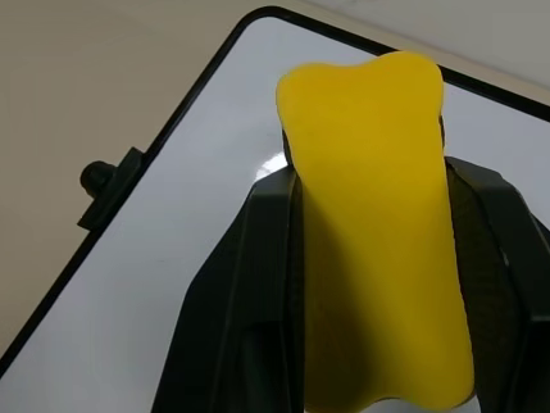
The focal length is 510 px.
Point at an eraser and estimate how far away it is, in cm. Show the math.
Pixel: (376, 227)
Endpoints: (358, 64), (391, 397)
Span in the image = √((391 - 358)² + (397 - 64)²) = 335 px
Physical span ≈ 6.3 cm
Distance = focal length · physical span / span in the image = 510 · 6.3 / 335 = 9.6 cm
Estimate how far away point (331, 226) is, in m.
0.09
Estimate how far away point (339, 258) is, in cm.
9.1
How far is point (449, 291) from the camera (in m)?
0.09
